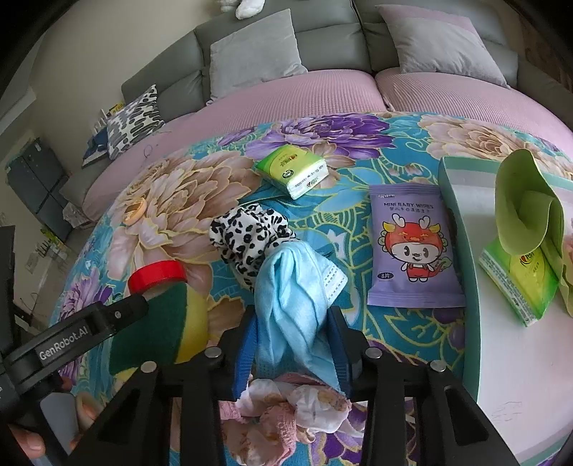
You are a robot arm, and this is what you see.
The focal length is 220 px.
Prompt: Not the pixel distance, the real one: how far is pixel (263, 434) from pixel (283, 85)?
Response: 69.5 cm

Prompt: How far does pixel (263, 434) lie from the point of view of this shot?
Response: 7.9 cm

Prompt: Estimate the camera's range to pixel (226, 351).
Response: 7.7 cm

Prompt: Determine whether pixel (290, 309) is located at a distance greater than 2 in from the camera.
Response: Yes

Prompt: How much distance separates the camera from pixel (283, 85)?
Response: 49.0 cm

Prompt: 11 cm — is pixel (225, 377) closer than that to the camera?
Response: Yes

